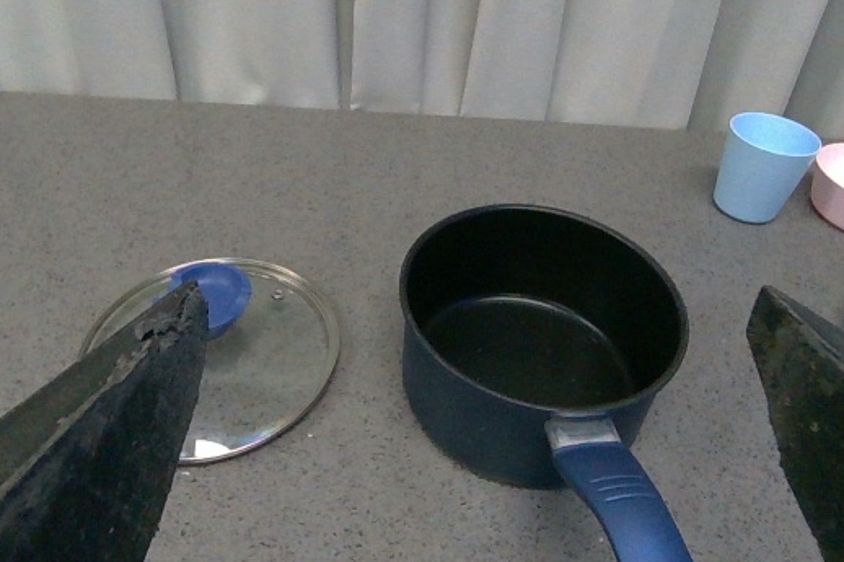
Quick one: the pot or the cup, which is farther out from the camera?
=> The cup.
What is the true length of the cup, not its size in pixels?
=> 10.6 cm.
